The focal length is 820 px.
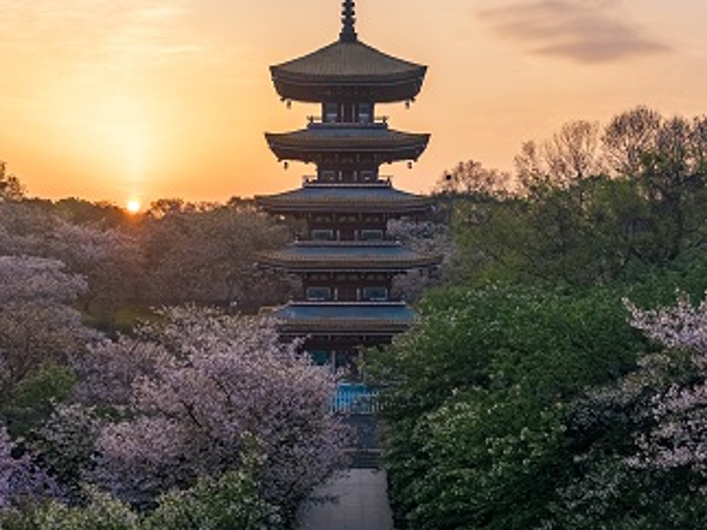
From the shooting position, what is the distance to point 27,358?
93.8 ft

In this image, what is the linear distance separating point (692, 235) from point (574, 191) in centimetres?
456

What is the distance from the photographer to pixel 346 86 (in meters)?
34.8

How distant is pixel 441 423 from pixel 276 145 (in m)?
19.6

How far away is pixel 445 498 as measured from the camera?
16.1m

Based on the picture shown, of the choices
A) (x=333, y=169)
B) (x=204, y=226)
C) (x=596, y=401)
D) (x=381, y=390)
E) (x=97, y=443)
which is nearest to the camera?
(x=596, y=401)

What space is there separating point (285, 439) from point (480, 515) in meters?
6.29

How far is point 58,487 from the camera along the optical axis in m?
20.6

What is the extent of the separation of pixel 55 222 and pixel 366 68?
3122 centimetres

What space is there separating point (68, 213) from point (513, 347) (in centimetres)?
5444

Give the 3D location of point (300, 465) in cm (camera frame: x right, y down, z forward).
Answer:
(-130, 491, 2035)

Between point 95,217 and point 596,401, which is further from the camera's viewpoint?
point 95,217

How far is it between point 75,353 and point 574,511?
2105 centimetres

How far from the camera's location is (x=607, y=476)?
13.9 metres

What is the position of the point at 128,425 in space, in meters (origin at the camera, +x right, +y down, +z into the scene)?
(-5.43, 3.86, 19.85)

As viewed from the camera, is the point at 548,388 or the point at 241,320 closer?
the point at 548,388

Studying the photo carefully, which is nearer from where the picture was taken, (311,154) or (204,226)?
(311,154)

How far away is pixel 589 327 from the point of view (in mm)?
16569

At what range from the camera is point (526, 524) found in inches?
584

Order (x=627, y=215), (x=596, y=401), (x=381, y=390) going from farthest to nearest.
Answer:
(x=627, y=215)
(x=381, y=390)
(x=596, y=401)

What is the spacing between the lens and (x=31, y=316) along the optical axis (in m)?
29.9

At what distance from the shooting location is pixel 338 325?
110 ft

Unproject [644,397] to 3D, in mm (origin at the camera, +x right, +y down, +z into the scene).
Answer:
(5146, 2332, 14641)
